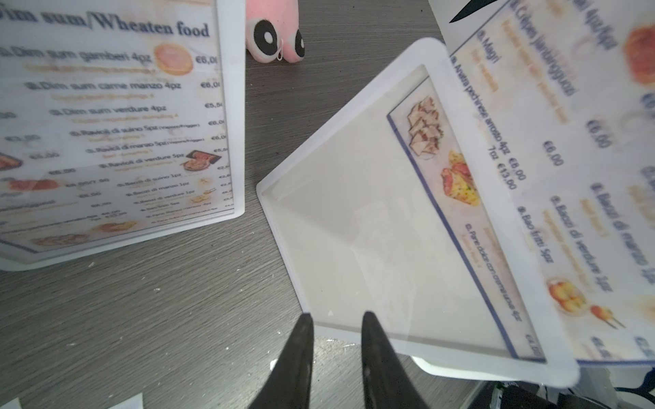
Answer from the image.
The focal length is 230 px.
Give the depth of point 218,73 relative to the camera. A rough figure will do.
Answer:
11 cm
Estimate depth: point 523,339. A rough figure will do.
Answer:
12 cm
Is the camera closer to point 214,256 than to point 482,56? Return a boolean.
Answer:
False
